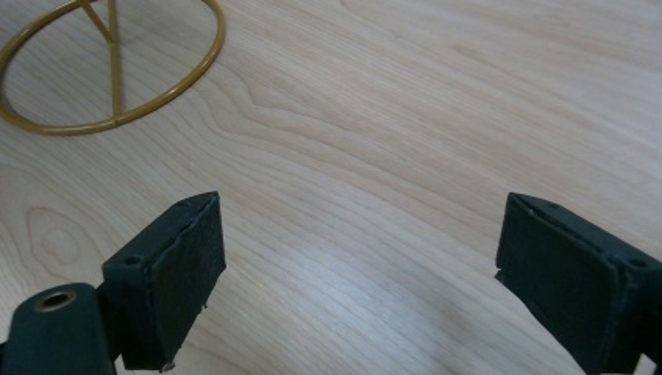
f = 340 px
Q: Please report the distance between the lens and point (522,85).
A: Approx. 18.9 cm
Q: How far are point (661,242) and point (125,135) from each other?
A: Approx. 26.2 cm
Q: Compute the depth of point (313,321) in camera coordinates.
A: Approx. 13.2 cm
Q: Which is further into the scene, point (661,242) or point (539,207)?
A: Point (661,242)
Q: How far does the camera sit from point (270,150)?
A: Approx. 17.8 cm
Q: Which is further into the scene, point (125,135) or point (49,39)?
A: Point (49,39)
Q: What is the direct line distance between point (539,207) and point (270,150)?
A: Approx. 12.9 cm
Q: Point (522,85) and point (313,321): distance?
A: Approx. 16.8 cm
